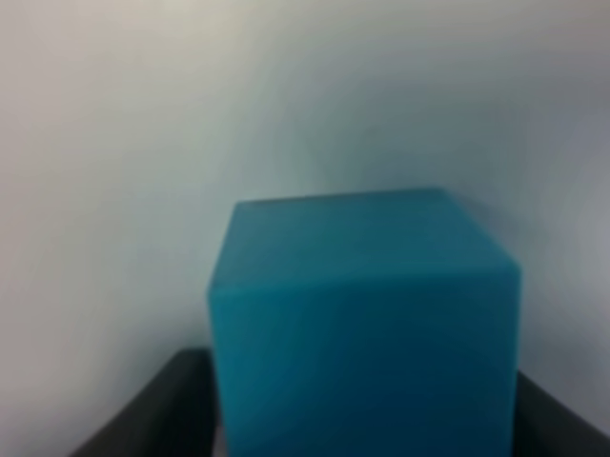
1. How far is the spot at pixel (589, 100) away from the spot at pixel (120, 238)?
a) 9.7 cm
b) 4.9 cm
a)
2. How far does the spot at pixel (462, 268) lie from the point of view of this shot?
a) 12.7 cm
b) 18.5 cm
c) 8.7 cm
c)
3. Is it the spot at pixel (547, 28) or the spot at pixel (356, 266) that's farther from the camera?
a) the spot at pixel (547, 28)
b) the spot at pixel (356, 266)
a)
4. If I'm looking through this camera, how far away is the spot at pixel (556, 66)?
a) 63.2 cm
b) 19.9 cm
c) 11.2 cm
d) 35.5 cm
c)
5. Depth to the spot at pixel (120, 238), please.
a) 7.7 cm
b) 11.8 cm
b)
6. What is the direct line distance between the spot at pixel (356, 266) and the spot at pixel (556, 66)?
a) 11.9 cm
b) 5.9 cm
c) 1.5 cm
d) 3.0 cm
b)
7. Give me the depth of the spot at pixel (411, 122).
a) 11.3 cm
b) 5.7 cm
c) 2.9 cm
a)
